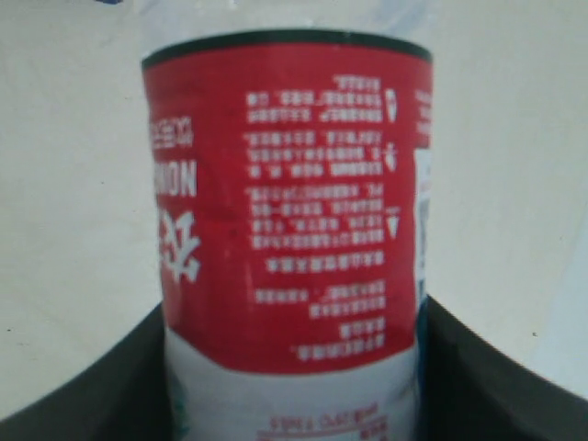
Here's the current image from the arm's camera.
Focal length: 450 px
measured depth of the spot at pixel (274,381) - 7.5 cm
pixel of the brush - not in this picture
the bottle at (286,212) z-depth - 7.3 cm
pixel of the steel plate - not found
sensor-to-spot at pixel (270,96) distance - 7.1 cm
